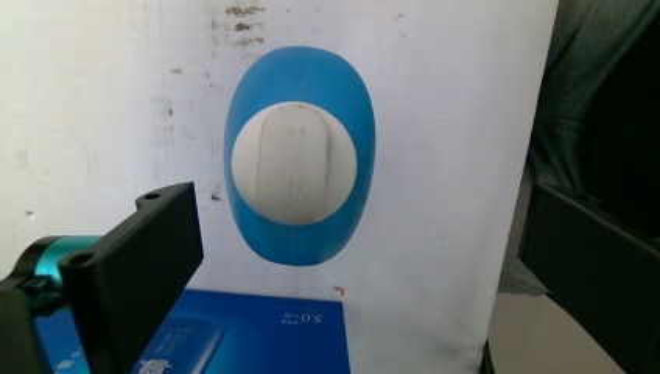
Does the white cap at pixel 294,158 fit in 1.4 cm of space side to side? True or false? False.
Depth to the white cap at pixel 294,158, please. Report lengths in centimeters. 7.8
